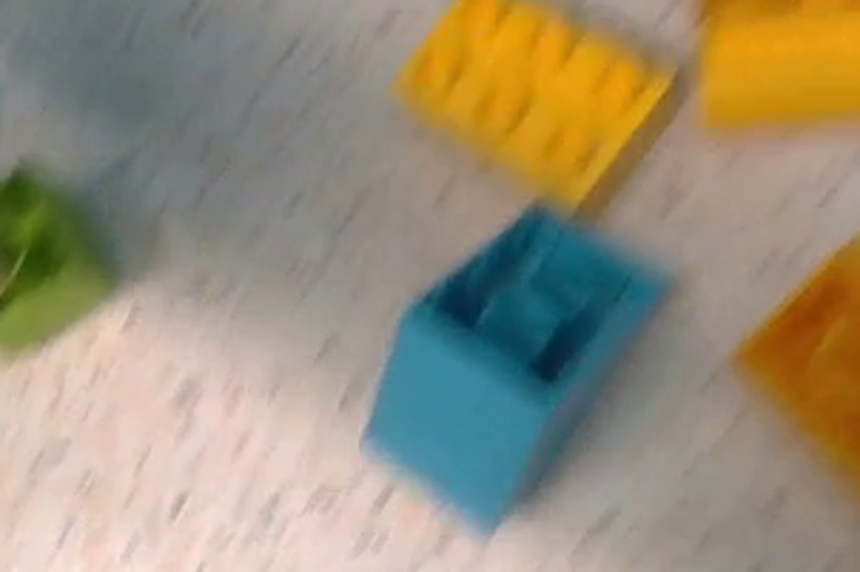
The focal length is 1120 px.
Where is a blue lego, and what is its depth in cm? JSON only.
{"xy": [511, 359], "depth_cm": 19.8}
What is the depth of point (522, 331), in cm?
20.3
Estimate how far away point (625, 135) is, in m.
0.21
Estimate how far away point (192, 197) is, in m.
0.27
